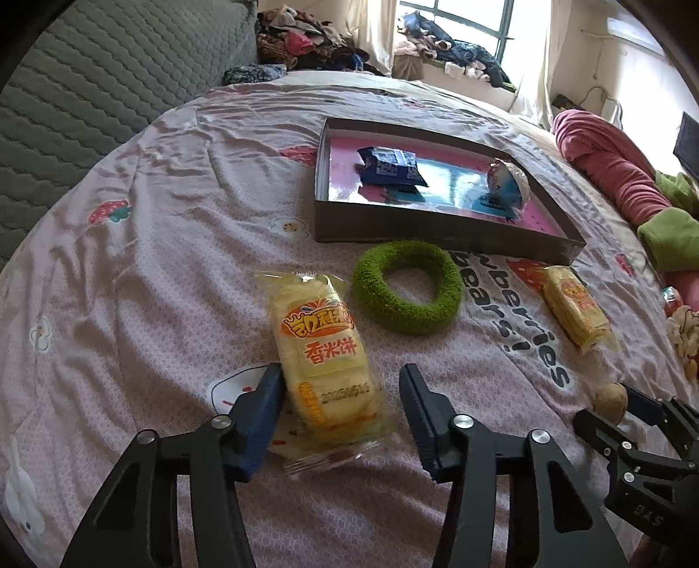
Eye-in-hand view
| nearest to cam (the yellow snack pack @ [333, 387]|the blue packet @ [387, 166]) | the yellow snack pack |
